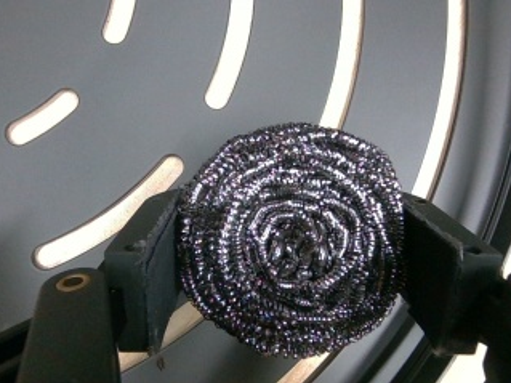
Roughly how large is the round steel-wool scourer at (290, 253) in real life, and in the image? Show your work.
Actual span: about 5.5 cm
Endpoints: (290, 124), (290, 354)
Apparent span = 354 - 124 = 230 px
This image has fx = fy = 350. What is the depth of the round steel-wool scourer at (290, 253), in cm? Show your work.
Distance from the camera = focal length * actual span / apparent span = 350 * 5.5 / 230 = 8.4 cm
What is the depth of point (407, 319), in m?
0.123
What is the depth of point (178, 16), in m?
0.120
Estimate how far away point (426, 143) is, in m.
0.127
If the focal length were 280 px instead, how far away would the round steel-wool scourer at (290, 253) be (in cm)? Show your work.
Distance from the camera = focal length * actual span / apparent span = 280 * 5.5 / 230 = 6.7 cm
